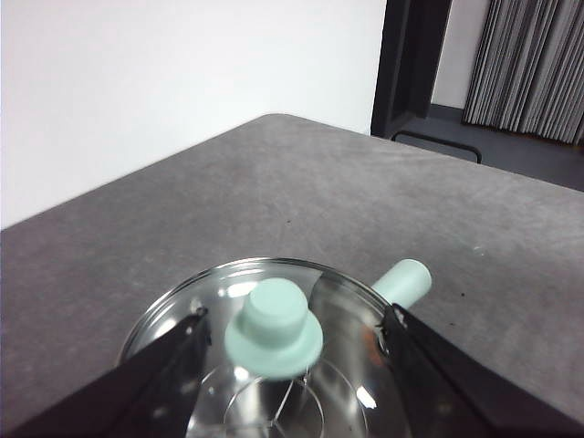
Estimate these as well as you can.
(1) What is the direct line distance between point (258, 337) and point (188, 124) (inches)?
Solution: About 25.2 inches
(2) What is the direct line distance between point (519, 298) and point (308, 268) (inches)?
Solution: About 12.5 inches
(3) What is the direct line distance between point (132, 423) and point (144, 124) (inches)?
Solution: About 26.4 inches
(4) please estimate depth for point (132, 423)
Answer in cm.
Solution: About 7.7 centimeters
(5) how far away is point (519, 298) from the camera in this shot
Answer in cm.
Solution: About 47.9 centimeters
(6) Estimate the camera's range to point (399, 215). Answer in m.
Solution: About 0.617 meters
